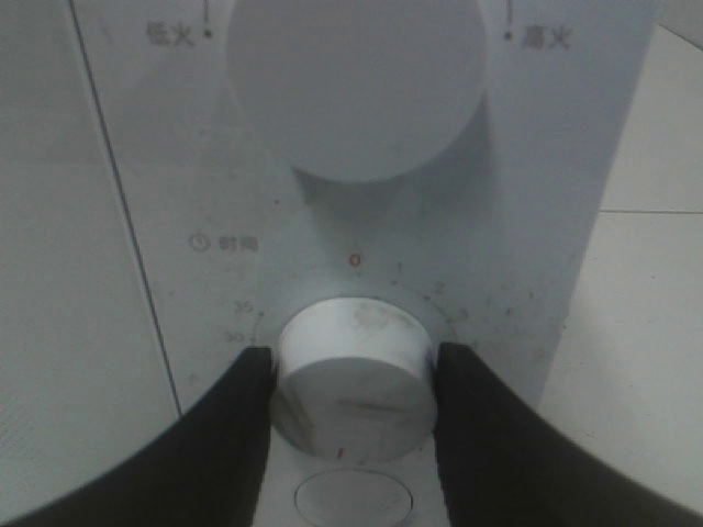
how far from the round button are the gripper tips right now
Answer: 66 mm
